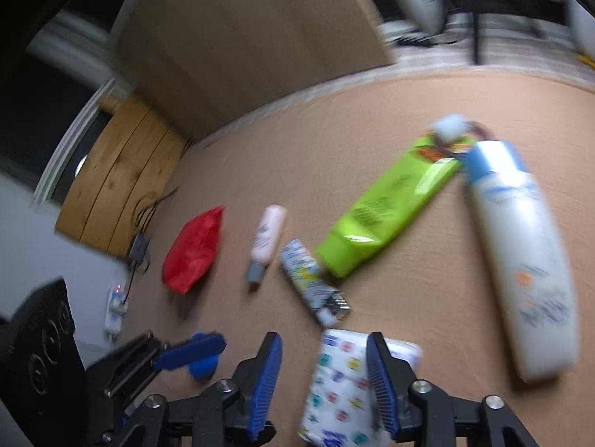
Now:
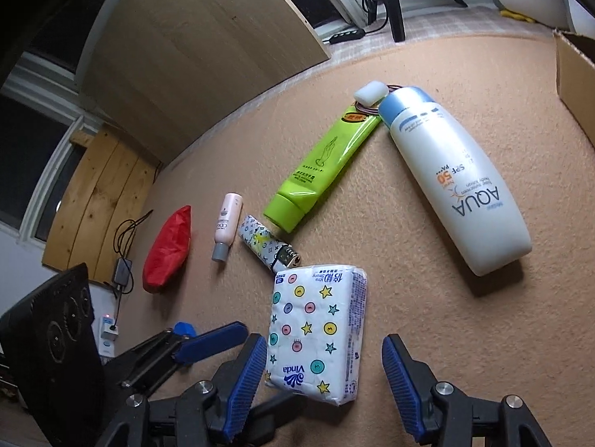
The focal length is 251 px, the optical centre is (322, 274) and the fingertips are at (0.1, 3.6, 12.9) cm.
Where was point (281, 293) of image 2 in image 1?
[332, 358]
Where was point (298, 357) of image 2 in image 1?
[342, 426]
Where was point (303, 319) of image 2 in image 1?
[353, 392]
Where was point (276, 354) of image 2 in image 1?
[318, 416]
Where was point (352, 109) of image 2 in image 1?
[426, 141]
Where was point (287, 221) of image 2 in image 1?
[342, 265]
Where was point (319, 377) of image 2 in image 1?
out of view
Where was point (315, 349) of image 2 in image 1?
[361, 423]
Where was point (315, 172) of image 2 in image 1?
[380, 215]
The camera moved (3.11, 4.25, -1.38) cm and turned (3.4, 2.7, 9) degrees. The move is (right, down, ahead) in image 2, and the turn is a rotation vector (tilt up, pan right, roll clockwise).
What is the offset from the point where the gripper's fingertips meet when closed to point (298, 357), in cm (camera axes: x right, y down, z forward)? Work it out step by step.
In image 1: (342, 426)
Lens distortion: too large to triangulate
Estimated depth: about 12.4 cm
Right of the camera: about -1.2 cm
Down from the camera: about 4.3 cm
Offset = (right, down, depth) - fingertips = (-1.2, 4.3, 12.4) - (0.1, 3.6, 12.9) = (-1.3, 0.7, -0.5) cm
Would the fingertips close on that exact spot? yes
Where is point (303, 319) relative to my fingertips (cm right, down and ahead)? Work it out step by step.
In image 1: (353, 392)
Lens distortion: too large to triangulate
Estimated depth: about 12.9 cm
Right of the camera = (x - centre x) * depth / focal length = (303 - 322) * 12.9 / 251 = -1.0 cm
Down from the camera = (y - centre y) * depth / focal length = (319 - 274) * 12.9 / 251 = 2.3 cm
Offset = (right, down, depth) - fingertips = (-1.0, 2.3, 12.9) - (0.1, 3.6, 12.9) = (-1.1, -1.3, 0.0) cm
Would the fingertips close on that exact spot? maybe
